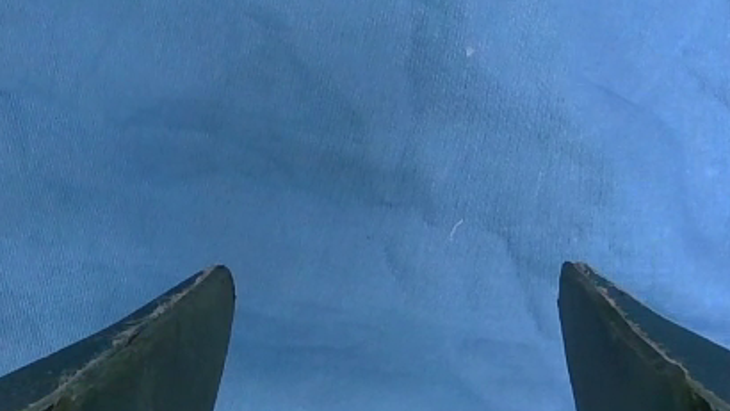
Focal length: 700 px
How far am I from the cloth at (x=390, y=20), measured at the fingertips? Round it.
about 7 centimetres
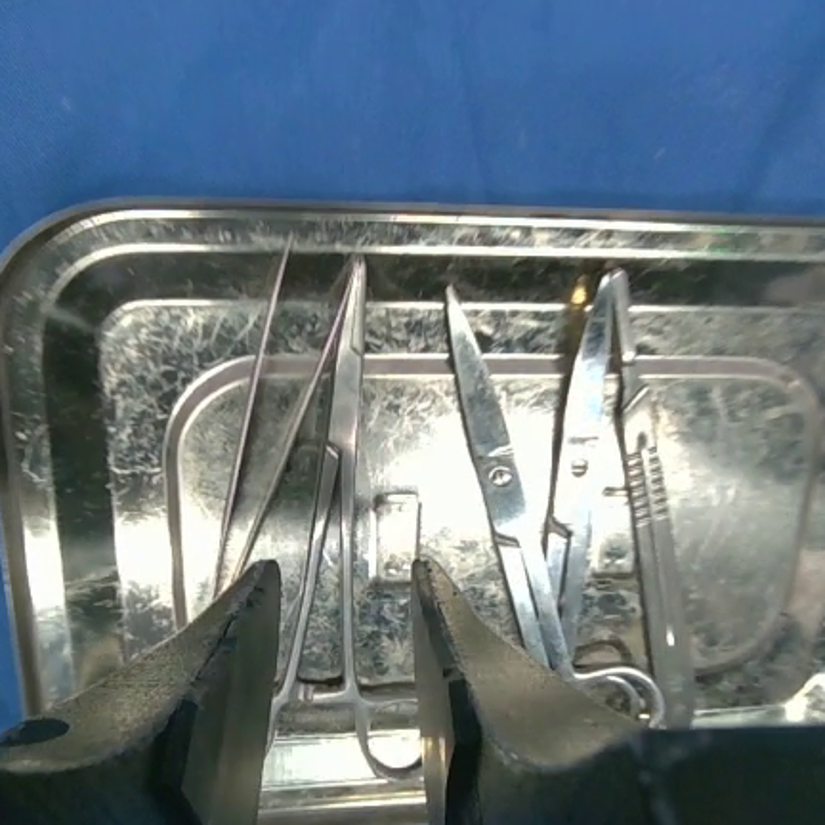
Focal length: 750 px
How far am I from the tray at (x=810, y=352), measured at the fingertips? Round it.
about 13 centimetres
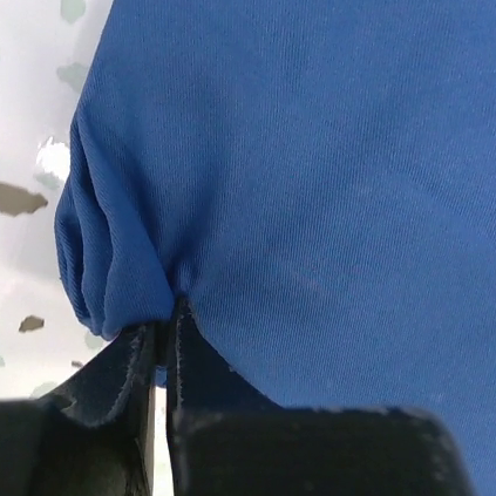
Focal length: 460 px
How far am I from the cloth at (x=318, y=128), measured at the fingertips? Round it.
about 7 centimetres
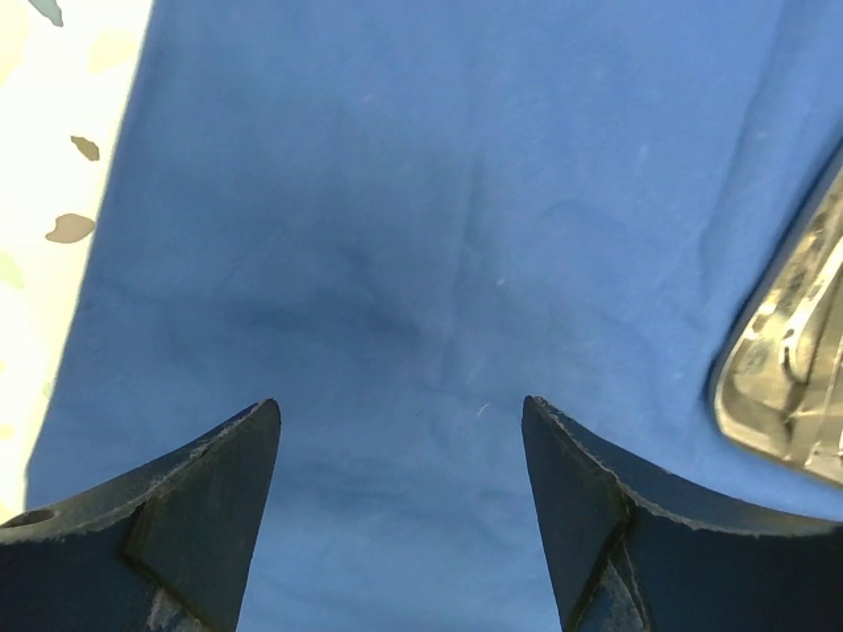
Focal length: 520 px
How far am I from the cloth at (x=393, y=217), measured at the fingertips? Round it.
about 6 centimetres
